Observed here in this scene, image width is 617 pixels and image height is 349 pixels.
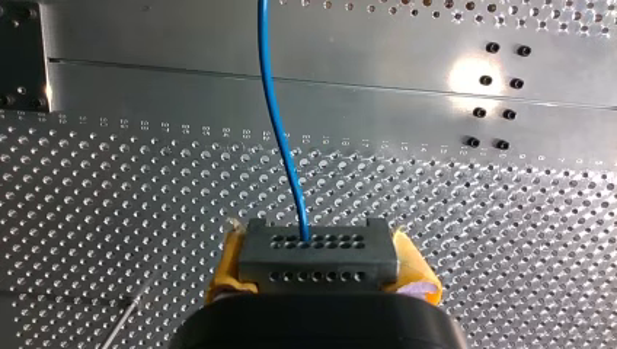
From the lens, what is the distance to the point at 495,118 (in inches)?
17.06

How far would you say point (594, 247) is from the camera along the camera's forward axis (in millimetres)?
478

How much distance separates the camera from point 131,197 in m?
0.456

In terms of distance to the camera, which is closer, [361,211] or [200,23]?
[200,23]

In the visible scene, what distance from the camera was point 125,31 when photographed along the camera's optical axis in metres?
0.406

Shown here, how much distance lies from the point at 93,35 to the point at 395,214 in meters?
0.341

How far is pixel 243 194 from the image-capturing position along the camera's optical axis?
45.8cm

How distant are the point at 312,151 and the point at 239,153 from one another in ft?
0.241

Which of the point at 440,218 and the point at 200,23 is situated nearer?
the point at 200,23

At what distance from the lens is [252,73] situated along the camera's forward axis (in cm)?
41.8

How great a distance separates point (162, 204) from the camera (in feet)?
1.505

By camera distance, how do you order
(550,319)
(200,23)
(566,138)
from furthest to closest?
(550,319)
(566,138)
(200,23)

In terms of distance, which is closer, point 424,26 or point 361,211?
point 424,26

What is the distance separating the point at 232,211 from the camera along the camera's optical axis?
0.462m

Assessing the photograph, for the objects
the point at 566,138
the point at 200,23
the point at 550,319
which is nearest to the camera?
the point at 200,23

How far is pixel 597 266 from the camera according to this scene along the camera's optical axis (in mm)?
485

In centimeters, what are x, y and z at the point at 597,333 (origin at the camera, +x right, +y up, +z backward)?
(33.6, -17.2, -51.3)

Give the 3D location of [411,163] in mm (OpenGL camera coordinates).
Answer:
(103, 24, -449)

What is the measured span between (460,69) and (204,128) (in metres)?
0.254

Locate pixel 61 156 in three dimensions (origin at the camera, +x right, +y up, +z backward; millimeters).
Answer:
(-250, 31, -442)

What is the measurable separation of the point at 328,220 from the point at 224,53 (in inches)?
7.77

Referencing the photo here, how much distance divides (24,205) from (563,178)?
56.2 cm

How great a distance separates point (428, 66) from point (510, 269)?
0.243 m
